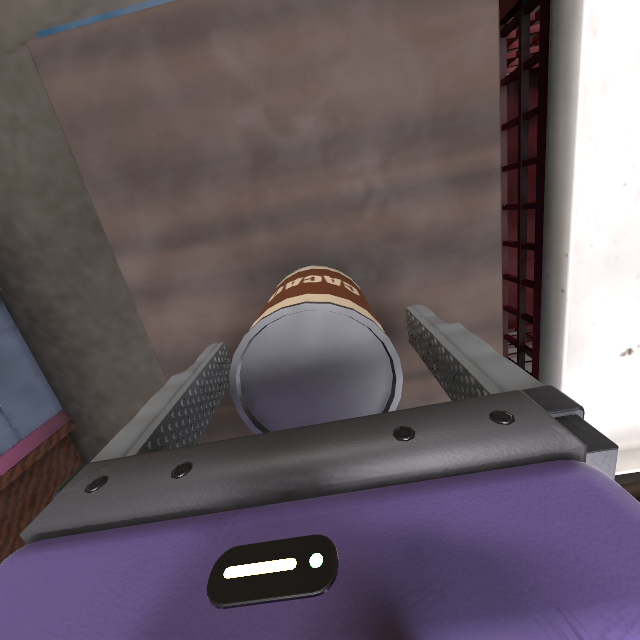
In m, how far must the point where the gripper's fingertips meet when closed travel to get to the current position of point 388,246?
0.096

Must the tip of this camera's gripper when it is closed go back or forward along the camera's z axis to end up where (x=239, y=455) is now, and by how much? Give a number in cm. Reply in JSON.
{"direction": "back", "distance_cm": 11.6}

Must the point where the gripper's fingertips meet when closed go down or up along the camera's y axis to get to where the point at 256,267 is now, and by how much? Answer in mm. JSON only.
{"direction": "up", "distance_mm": 54}

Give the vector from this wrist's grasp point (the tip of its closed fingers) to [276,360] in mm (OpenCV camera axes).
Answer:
(-18, 5, -47)

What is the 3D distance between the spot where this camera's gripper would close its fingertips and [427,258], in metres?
0.112

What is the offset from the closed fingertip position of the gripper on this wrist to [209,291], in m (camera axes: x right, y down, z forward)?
(-0.085, -0.036, 0.052)

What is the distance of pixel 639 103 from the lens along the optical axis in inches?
8.00

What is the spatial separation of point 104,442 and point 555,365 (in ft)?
5.734

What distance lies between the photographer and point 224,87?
194mm

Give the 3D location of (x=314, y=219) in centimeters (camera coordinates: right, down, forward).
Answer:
(-0.4, -7.3, 22.0)

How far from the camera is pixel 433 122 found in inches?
7.87

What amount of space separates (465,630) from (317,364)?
10.7 cm

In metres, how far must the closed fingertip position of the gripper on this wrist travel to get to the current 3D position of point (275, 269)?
0.077

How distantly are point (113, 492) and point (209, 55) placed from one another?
23.9cm

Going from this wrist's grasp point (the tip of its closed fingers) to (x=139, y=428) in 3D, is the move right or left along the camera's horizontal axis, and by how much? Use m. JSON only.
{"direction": "left", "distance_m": 0.063}

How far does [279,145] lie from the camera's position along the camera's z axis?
0.671ft

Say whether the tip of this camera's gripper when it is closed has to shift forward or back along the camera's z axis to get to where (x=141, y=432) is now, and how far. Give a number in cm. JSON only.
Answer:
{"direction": "back", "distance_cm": 8.0}

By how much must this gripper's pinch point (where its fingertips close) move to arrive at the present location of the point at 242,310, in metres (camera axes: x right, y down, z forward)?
(-0.061, -0.021, 0.057)

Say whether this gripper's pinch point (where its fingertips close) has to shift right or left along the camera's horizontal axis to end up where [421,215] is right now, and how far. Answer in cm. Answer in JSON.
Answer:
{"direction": "right", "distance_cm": 7.6}

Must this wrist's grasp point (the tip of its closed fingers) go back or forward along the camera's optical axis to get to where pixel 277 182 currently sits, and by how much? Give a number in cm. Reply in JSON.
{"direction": "forward", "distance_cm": 2.7}
